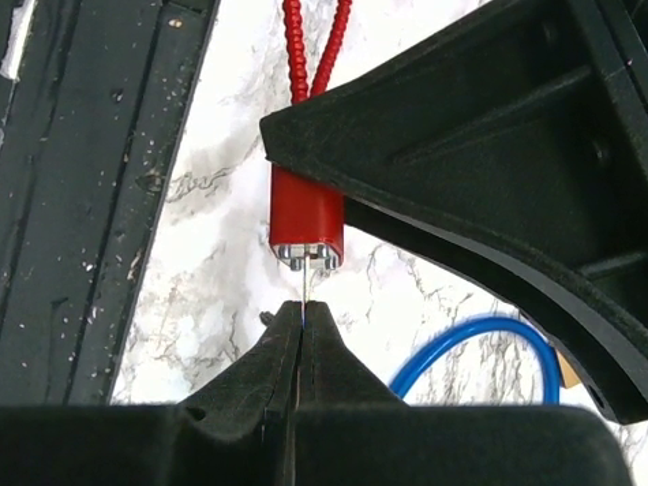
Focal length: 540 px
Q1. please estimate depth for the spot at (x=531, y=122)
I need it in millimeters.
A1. approx. 122 millimeters

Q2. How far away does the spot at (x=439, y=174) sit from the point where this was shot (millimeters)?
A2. approx. 125 millimeters

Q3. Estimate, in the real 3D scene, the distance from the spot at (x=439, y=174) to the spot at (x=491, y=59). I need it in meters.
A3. approx. 0.030 meters

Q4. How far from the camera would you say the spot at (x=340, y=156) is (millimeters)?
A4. approx. 133 millimeters

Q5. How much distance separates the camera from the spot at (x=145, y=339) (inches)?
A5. approx. 12.7 inches

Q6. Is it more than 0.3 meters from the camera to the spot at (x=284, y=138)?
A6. no

